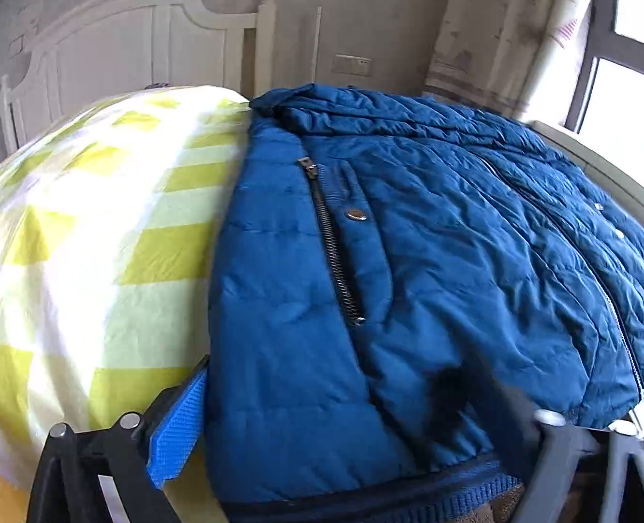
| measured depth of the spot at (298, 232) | 6.6 inches |
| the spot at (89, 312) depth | 5.0 inches |
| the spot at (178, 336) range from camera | 5.0 inches |
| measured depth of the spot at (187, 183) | 9.5 inches |
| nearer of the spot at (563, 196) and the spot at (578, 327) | the spot at (578, 327) |
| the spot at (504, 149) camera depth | 13.8 inches |
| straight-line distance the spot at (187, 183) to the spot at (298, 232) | 5.5 inches |
